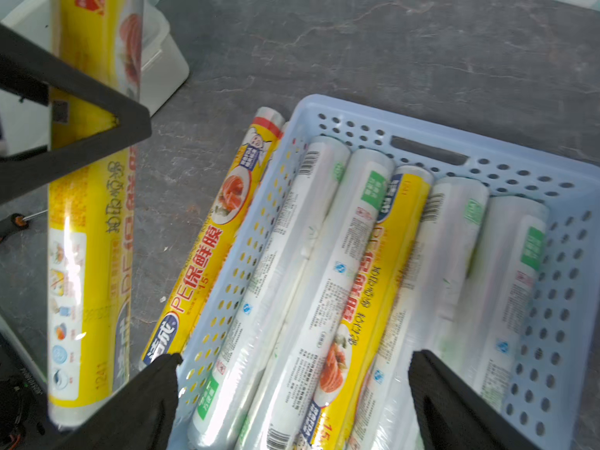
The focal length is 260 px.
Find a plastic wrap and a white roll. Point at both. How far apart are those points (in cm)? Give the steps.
Plastic wrap: pixel (422, 315), depth ≈ 22.2 cm
White roll: pixel (301, 351), depth ≈ 23.0 cm
Offset across the image ≈ 10.8 cm
Depth offset = 23.0 - 22.2 = 0.8 cm
Distance = √(offset across the image² + depth offset²) = √(10.8² + 0.8²) = 10.8 cm
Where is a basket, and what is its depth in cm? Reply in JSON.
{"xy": [580, 192], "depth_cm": 20.2}
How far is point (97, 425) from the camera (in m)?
0.066
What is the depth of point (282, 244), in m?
0.259
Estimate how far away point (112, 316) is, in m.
0.141
